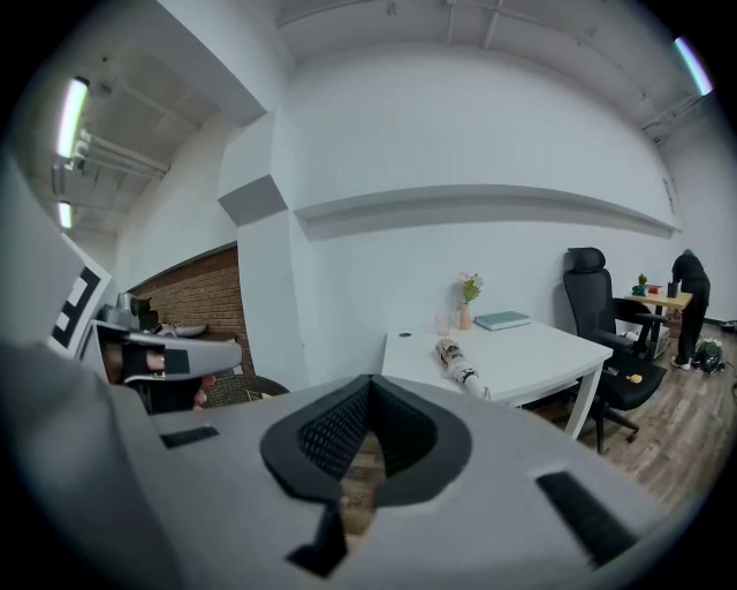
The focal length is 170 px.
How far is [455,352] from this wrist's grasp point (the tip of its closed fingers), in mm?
466

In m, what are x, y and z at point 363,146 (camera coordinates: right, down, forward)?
(-0.035, -0.779, 0.782)

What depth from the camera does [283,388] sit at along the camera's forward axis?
2.400 feet

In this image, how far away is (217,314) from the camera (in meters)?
1.220

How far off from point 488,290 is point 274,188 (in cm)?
127.5

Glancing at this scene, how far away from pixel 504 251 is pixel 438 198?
1.617 feet

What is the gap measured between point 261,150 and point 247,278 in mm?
724

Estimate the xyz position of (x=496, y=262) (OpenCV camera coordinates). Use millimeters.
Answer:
(723, -164, 855)

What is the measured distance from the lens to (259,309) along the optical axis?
2.946ft

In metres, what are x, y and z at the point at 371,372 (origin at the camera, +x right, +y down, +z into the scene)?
(0.010, 0.502, 1.008)

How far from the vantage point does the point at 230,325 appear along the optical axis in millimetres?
1192

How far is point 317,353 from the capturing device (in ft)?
3.221

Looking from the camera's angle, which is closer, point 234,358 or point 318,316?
point 234,358

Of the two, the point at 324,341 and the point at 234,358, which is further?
the point at 324,341

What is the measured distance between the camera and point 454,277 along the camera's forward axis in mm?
902

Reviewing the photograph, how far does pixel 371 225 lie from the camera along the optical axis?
0.956 meters

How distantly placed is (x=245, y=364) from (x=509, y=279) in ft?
6.474

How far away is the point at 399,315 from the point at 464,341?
38.5 cm

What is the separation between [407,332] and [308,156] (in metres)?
1.149

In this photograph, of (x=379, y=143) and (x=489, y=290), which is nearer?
(x=379, y=143)

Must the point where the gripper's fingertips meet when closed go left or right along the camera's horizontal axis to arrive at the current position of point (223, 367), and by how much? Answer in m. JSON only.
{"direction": "left", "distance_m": 0.111}

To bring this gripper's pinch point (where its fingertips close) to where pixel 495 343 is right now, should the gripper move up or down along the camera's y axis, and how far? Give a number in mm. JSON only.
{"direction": "down", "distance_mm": 157}

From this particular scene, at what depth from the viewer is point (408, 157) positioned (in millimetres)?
752

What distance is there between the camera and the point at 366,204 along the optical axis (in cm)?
91.7

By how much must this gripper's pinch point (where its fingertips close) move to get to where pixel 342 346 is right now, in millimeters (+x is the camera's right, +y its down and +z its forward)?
(-159, 285, 923)
